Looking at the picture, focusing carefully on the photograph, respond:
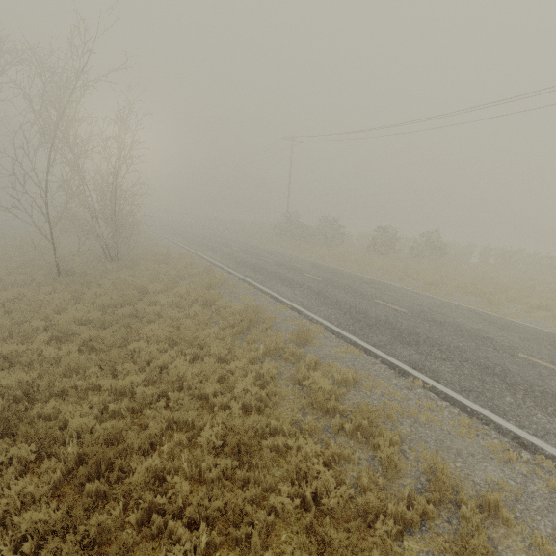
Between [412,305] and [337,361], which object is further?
[412,305]

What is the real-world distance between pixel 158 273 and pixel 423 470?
17307 millimetres

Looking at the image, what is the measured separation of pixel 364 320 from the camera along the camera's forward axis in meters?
11.9

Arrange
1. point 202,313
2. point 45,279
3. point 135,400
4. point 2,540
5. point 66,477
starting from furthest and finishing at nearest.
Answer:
point 45,279, point 202,313, point 135,400, point 66,477, point 2,540

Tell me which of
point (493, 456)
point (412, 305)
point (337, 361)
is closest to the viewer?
point (493, 456)

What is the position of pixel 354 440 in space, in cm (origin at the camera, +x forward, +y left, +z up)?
(618, -152, -325)

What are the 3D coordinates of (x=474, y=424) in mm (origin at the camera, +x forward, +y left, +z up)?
(6639, -4256, -3167)

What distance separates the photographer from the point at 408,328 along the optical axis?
438 inches

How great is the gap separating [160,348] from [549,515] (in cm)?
922

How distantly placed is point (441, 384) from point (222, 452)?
220 inches

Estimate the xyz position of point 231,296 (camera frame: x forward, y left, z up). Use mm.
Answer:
(15190, 2249, -900)

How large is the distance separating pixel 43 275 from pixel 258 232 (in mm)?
26931

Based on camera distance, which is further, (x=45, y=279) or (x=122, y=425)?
(x=45, y=279)

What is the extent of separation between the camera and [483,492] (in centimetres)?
475

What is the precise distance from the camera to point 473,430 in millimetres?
6342

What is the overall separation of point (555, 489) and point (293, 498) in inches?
174

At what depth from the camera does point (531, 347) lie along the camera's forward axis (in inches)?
386

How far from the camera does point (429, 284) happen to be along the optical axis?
58.7ft

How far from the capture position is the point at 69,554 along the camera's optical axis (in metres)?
3.97

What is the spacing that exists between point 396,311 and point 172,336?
346 inches

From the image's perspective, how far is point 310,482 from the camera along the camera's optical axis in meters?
5.08

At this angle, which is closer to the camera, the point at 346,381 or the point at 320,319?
the point at 346,381
